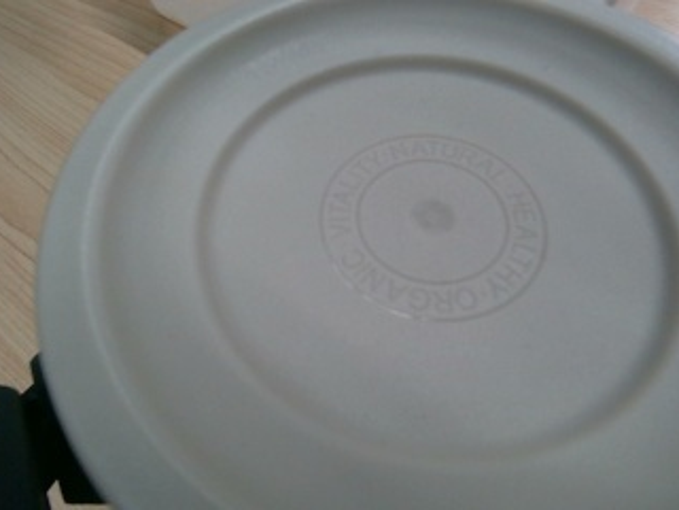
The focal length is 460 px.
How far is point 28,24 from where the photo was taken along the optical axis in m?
0.252

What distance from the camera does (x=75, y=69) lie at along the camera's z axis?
230 millimetres

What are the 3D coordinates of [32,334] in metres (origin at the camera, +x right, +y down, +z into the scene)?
(-0.102, 0.027, 0.155)

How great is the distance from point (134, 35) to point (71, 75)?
0.040 metres

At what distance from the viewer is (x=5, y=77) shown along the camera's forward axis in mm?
228

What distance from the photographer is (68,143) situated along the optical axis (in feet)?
0.665

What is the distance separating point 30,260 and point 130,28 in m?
0.145

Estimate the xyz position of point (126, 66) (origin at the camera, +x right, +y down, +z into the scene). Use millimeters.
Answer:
(-106, -93, 230)

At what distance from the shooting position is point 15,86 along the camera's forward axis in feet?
0.735

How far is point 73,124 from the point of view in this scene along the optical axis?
0.686 ft

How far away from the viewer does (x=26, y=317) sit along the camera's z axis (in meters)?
0.158

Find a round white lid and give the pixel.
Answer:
(423,256)

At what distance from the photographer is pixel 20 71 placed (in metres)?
0.231
